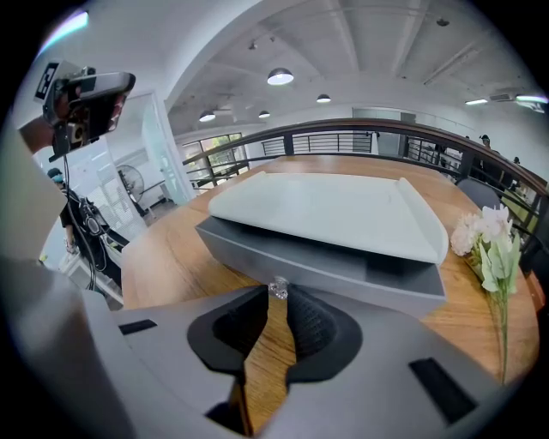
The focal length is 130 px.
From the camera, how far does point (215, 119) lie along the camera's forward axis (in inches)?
164.58

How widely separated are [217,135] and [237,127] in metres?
1.059

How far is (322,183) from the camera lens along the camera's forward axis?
6.30 inches

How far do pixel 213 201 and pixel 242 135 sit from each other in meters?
7.592

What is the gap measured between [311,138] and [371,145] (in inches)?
111.38

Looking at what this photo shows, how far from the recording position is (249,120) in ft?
17.663

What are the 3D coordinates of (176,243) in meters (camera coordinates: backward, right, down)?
(-0.249, -0.227, 0.048)

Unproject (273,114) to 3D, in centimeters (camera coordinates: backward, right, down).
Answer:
(-563.5, -19.0, -558.8)

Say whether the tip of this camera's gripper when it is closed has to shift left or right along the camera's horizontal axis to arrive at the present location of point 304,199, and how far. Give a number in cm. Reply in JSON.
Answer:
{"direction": "right", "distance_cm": 3.8}

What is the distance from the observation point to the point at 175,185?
7.336ft

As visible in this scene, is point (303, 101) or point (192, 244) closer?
point (192, 244)

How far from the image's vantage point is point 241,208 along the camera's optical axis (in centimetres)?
15.1

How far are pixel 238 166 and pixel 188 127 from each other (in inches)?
122.44

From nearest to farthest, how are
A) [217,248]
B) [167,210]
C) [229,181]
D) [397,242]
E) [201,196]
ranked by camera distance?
1. [397,242]
2. [217,248]
3. [201,196]
4. [229,181]
5. [167,210]

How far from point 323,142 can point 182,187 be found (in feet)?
20.733

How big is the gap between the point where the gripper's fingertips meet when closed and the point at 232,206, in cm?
10.1

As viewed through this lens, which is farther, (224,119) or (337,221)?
(224,119)

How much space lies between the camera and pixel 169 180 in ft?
7.601

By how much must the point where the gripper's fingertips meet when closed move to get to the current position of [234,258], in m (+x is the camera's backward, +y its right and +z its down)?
(-0.034, -0.041, -0.011)

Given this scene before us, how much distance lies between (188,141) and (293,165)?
5.709 m

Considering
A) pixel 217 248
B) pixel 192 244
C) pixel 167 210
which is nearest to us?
pixel 217 248

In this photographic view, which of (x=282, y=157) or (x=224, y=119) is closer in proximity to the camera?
(x=282, y=157)

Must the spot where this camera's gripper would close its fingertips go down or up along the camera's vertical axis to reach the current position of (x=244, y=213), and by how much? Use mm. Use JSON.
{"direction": "up", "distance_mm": 63}

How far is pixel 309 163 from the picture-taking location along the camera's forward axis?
630mm

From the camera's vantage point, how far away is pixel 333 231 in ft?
0.326

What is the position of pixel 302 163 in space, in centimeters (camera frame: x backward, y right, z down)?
(-64.9, 13.5, -31.0)

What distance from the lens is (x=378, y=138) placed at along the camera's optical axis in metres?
4.796
